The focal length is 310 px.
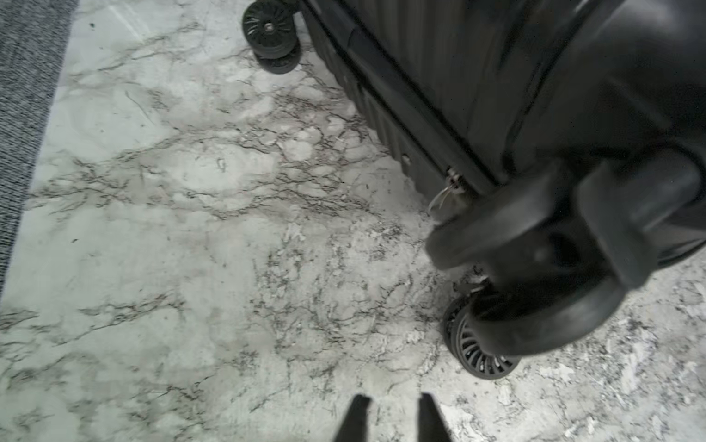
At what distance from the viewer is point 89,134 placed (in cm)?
37.3

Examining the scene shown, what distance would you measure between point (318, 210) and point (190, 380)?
17.5 cm

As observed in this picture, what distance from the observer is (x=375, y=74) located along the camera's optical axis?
16.9 centimetres

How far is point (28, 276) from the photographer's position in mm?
332

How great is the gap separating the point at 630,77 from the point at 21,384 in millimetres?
454

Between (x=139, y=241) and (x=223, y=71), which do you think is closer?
(x=139, y=241)

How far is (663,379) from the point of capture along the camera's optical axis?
0.214m

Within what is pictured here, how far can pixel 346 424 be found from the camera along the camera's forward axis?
0.265ft

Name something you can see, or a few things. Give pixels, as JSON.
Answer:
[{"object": "wheel", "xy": [475, 352]}]

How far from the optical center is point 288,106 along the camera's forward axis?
345 millimetres

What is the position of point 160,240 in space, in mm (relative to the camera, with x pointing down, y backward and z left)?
(19, -321, 184)

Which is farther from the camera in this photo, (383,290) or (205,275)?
(205,275)

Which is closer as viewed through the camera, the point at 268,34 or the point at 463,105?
the point at 463,105

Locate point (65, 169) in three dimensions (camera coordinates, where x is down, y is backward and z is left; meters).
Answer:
(-0.050, -0.363, 0.300)

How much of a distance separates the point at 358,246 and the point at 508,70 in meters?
0.211

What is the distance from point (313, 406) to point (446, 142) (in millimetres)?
220

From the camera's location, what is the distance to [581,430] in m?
0.215

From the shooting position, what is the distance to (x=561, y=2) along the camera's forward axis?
7.1 centimetres
